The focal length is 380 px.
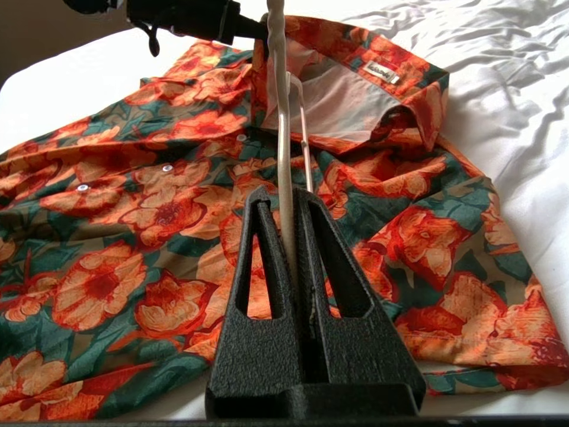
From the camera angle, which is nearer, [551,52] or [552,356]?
[552,356]

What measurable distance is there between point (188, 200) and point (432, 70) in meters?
0.323

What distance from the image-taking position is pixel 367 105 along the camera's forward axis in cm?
49.0

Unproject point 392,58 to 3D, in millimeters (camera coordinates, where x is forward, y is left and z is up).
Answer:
(504, -138, 200)

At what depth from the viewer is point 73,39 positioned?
137.3 centimetres

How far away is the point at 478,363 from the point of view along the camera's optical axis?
0.878 ft

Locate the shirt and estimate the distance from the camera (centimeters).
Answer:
[114, 249], 39.1 centimeters

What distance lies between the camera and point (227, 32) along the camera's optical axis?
459mm

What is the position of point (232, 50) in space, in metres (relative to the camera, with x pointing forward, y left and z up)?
(0.674, 0.093, 0.290)

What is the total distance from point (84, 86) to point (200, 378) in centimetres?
57.6

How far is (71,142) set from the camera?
1.716 feet

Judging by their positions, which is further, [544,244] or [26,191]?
[26,191]

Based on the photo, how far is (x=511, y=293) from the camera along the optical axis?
0.952 ft

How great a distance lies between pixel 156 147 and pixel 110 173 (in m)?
0.068

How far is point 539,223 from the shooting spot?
1.119 feet

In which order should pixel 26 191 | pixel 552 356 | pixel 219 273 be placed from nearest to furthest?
pixel 552 356
pixel 219 273
pixel 26 191

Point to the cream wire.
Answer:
[281, 119]

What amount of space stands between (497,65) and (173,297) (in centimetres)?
49.3

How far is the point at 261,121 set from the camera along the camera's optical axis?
1.575 ft
